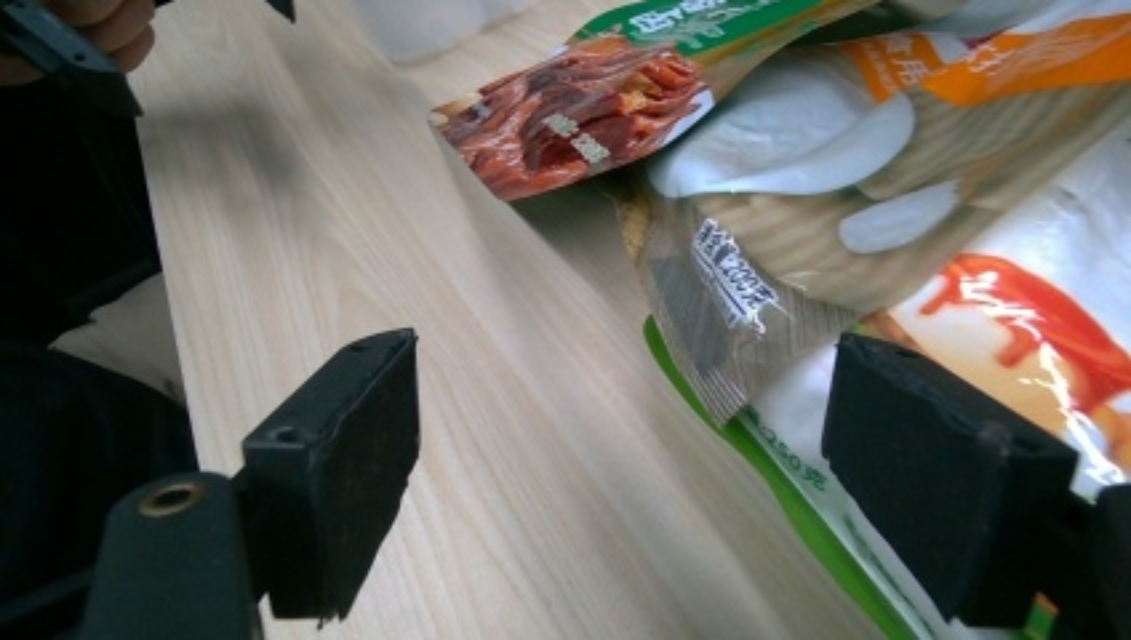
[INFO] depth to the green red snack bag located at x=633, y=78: 0.222 m
